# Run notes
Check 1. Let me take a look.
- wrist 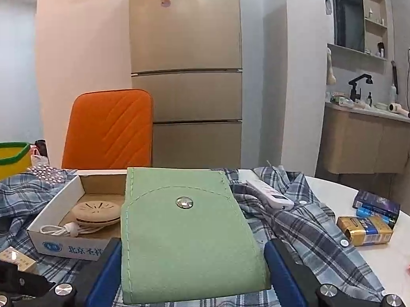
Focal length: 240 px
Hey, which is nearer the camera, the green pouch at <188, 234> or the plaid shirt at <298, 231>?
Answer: the green pouch
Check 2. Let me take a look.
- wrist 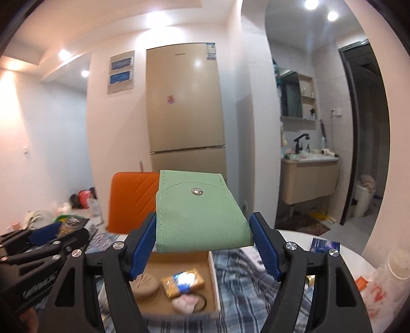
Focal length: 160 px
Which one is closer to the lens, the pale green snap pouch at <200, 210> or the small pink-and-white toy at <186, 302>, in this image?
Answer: the pale green snap pouch
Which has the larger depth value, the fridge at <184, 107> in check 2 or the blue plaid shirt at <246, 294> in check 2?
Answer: the fridge
